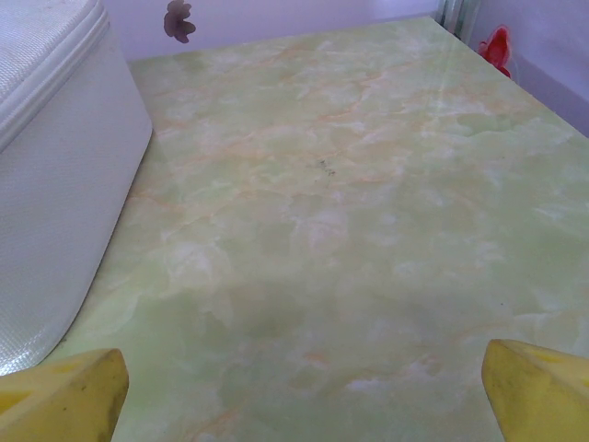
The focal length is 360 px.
I can touch the white case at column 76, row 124 with my fingertips by moving 11 cm left, 4 cm up and 11 cm forward.
